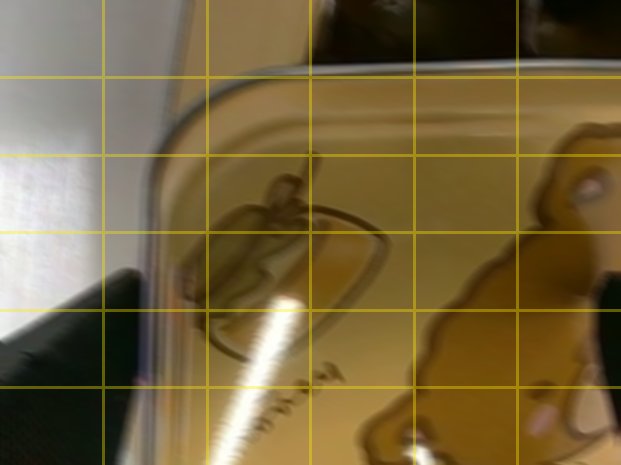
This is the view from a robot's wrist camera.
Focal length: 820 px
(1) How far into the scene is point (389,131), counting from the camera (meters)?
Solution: 0.111 metres.
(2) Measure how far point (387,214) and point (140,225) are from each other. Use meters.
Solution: Just about 0.086 metres.
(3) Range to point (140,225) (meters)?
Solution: Roughly 0.191 metres from the viewpoint.
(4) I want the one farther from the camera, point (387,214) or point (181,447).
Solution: Point (181,447) is the farther one.
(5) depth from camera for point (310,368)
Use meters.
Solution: Approximately 0.138 metres.
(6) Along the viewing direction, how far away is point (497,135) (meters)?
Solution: Estimated at 0.117 metres.
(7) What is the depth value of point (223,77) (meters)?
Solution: I'd estimate 0.142 metres.
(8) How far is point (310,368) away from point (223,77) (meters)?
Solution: The distance is about 0.052 metres.
